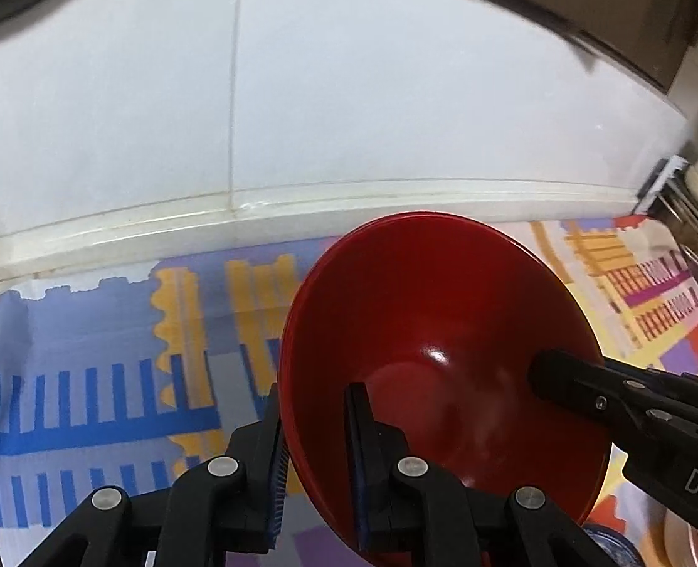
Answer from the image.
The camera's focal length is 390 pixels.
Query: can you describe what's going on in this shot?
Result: a red bowl is tipped on its side and held up by black gripper parts. below it is a colorful patterned surface in blue, yellow and purple, and a white tiled wall runs along the back.
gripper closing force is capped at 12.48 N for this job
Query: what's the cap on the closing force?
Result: 12.48 N
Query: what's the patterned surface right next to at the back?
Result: it runs up against the white tiled wall.
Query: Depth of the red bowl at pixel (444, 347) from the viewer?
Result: 5.7 in
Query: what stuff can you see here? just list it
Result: red bowl, black gripper, colorful patterned covering, white tiles
